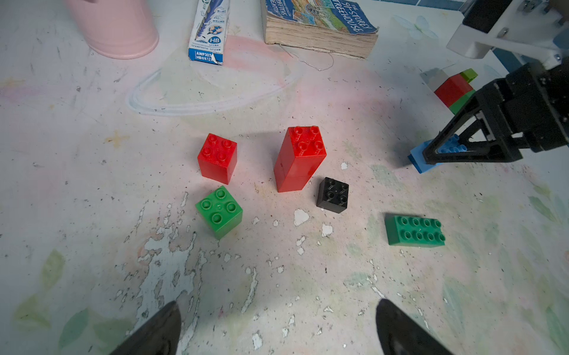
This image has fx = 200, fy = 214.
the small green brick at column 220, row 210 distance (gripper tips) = 111 mm
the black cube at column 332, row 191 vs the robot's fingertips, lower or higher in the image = higher
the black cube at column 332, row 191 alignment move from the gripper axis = right: 64 mm, down: 20 mm
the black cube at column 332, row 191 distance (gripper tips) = 162 mm
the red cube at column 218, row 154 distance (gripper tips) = 149 mm
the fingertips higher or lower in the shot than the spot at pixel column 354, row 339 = higher
